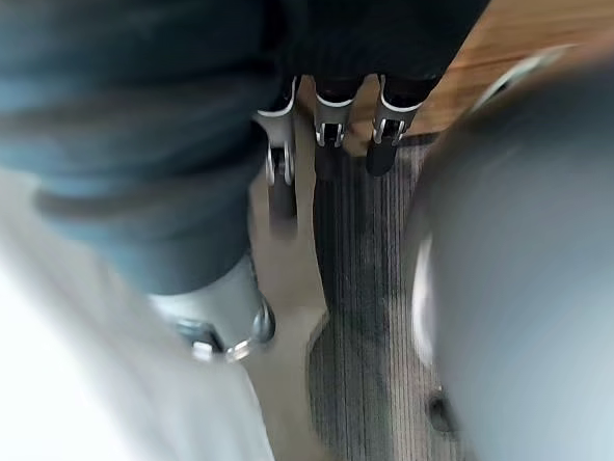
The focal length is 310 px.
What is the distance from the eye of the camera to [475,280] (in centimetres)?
13.3

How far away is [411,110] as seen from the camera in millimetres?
145

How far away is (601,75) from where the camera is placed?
108mm

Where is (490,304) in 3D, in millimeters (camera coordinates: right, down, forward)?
(72, 29, 125)

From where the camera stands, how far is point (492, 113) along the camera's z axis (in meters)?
0.14

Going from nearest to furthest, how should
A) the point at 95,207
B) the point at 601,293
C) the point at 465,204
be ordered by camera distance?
the point at 95,207 < the point at 601,293 < the point at 465,204

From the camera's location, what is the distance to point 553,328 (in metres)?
0.10

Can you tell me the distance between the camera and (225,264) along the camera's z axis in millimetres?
115

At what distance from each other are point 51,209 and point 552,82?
167 mm

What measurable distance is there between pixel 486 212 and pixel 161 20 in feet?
0.42

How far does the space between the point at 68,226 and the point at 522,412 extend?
0.15 meters

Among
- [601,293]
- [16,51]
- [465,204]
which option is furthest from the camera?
[465,204]

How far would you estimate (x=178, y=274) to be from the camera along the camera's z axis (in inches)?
3.83

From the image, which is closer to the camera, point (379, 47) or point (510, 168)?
point (379, 47)

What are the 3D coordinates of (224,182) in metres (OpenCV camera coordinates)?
(-0.019, -0.011, 0.072)

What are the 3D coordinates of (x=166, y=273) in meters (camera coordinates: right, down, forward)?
(-0.041, 0.013, 0.090)

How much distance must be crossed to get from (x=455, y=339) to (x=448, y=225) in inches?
2.03

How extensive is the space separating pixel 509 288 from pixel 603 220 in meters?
0.04

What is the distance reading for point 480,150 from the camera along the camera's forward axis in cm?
13.8

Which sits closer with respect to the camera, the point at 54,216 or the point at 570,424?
the point at 54,216

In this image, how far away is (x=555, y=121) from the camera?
0.380 feet

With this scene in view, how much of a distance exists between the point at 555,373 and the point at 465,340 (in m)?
0.04

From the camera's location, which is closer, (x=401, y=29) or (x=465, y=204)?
(x=401, y=29)
